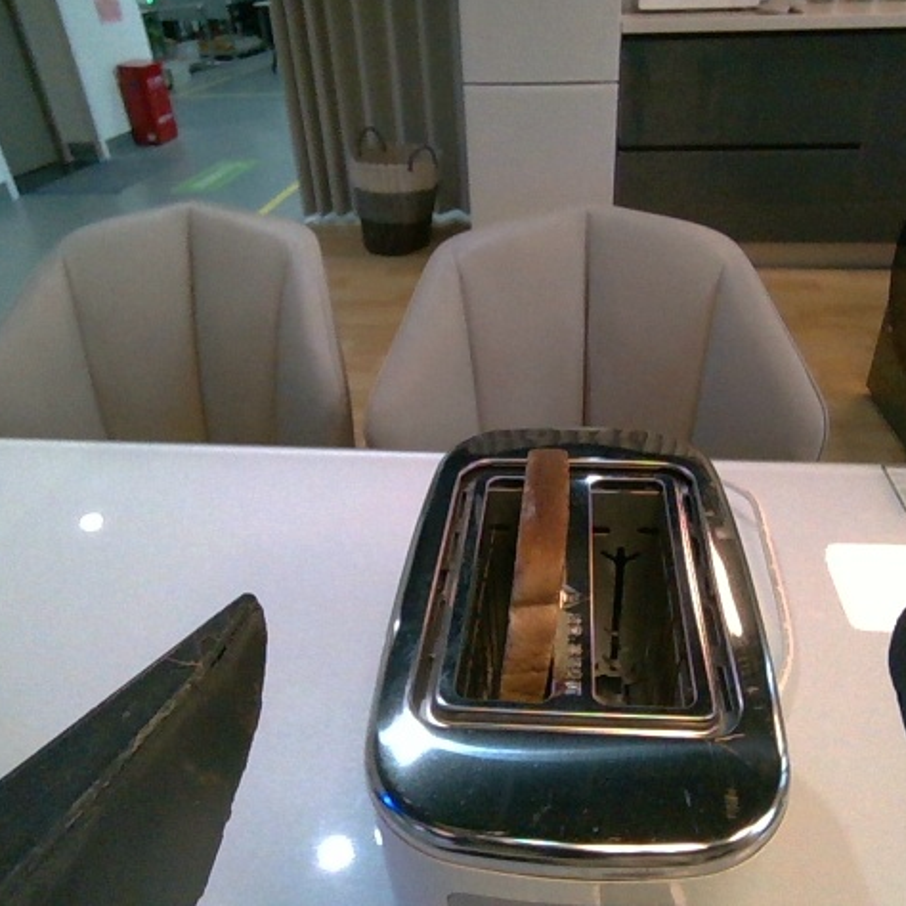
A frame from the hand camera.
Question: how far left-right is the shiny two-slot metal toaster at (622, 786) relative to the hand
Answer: I'd say 2.8 centimeters to the right.

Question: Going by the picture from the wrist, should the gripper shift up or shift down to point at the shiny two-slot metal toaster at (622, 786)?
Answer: I'd say down.

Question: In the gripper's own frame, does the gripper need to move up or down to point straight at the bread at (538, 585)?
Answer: Move down.

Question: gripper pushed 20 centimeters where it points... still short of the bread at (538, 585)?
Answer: nope

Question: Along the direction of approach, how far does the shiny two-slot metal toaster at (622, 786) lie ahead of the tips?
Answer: About 8.6 centimeters, forward only.

